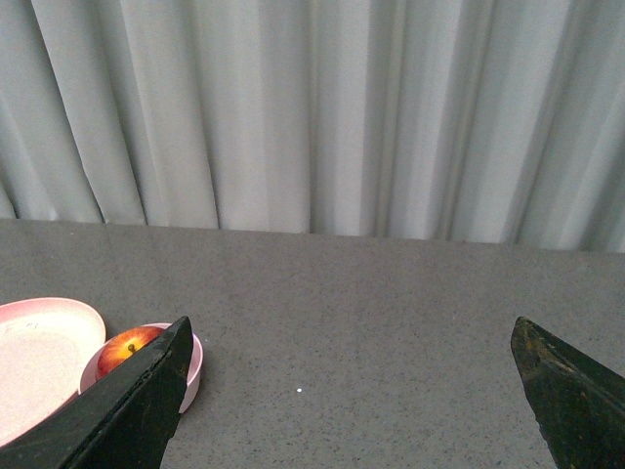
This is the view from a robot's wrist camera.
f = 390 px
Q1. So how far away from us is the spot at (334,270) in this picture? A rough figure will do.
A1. 63 centimeters

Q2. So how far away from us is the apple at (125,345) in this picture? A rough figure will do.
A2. 40 centimeters

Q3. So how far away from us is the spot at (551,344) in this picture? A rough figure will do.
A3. 9 centimeters

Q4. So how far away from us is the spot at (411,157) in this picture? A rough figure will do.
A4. 67 centimeters

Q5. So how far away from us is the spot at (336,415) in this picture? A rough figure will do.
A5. 40 centimeters

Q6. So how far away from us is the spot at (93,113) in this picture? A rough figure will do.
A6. 63 centimeters

